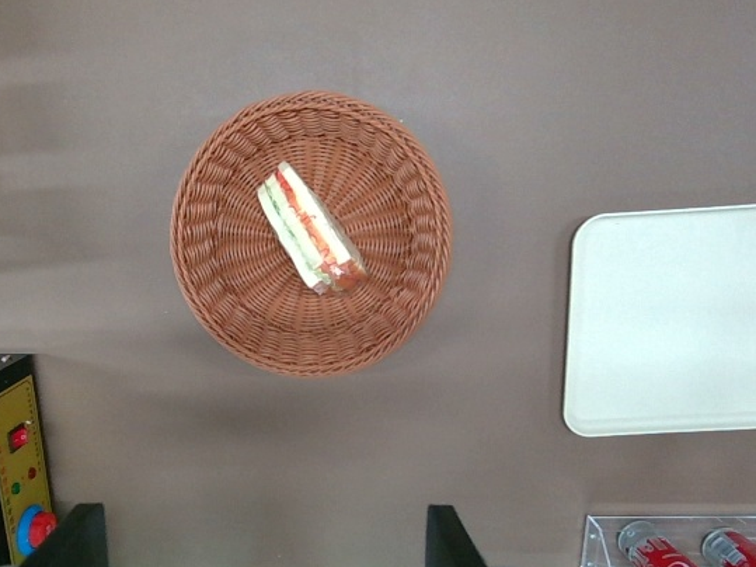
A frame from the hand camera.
Operator: how far left-right is the triangular sandwich relative to the hand
Use cm.
Robot: 1.4 cm right
Operator: what is distance of the triangular sandwich to the camera
Use cm.
Robot: roughly 51.5 cm
